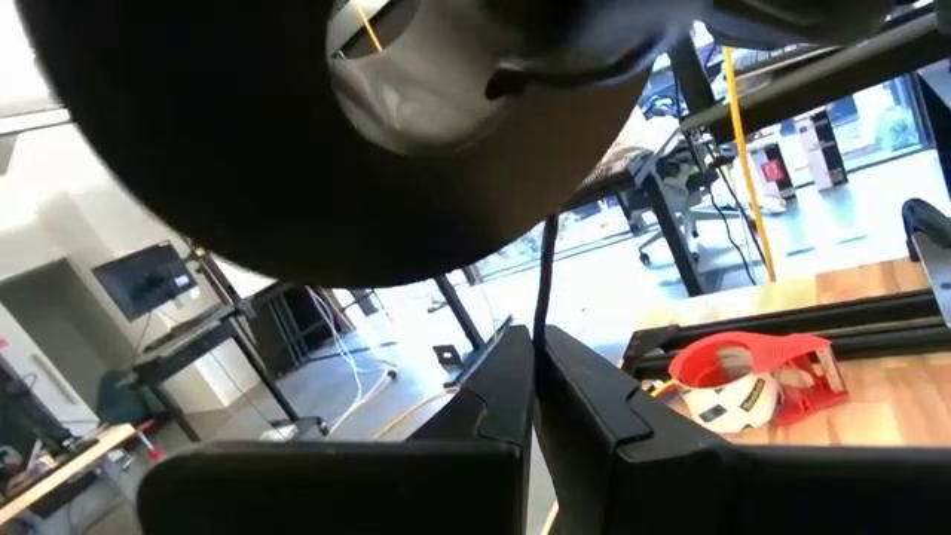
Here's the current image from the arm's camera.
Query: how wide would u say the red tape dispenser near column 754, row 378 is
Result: about 7.8 cm
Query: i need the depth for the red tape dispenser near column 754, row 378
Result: about 40.7 cm
